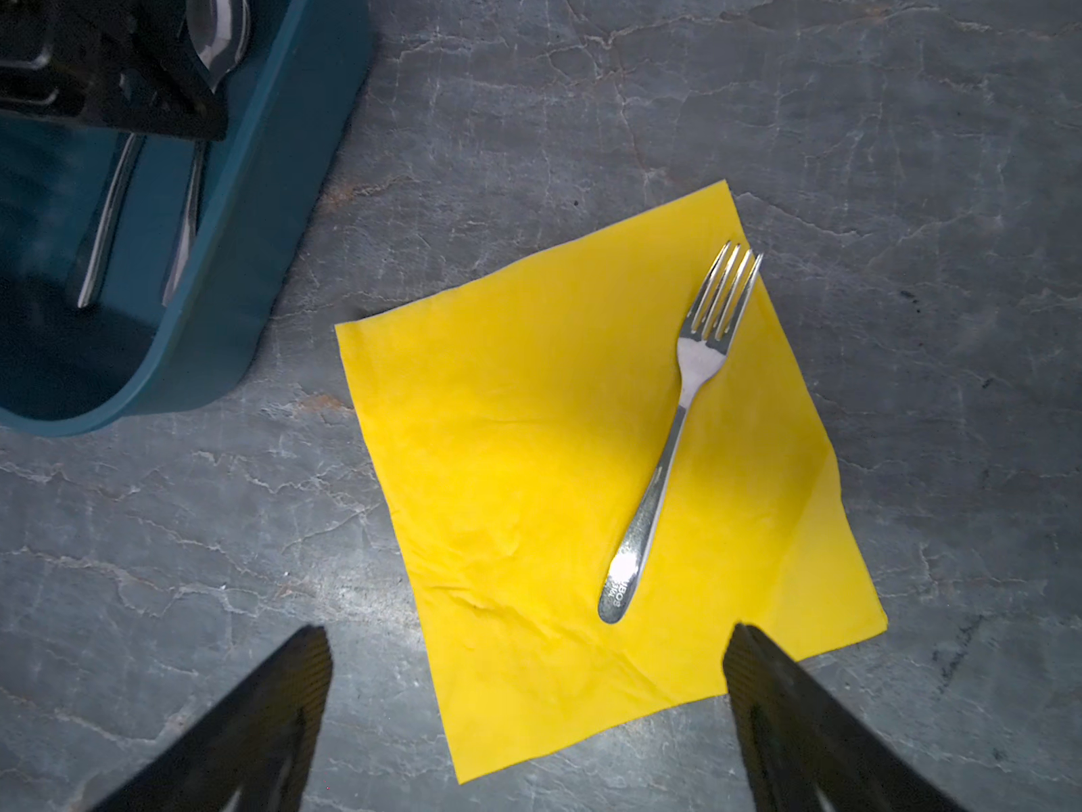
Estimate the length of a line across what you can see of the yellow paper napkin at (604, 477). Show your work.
Real span: about 19.7 cm
Opposite edges: (401, 548), (814, 406)
Span in pixels = sqrt((814 - 401)^2 + (548 - 406)^2) = 437 px
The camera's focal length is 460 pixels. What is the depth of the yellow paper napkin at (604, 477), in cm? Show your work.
Depth = focal length * real span / span in pixels = 460 * 19.7 / 437 = 20.7 cm
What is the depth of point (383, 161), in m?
0.23
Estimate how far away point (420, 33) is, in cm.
23.6
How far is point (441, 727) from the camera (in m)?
0.21
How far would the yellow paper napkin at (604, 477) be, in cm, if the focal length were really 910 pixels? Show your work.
Depth = focal length * real span / span in pixels = 910 * 19.7 / 437 = 41.0 cm
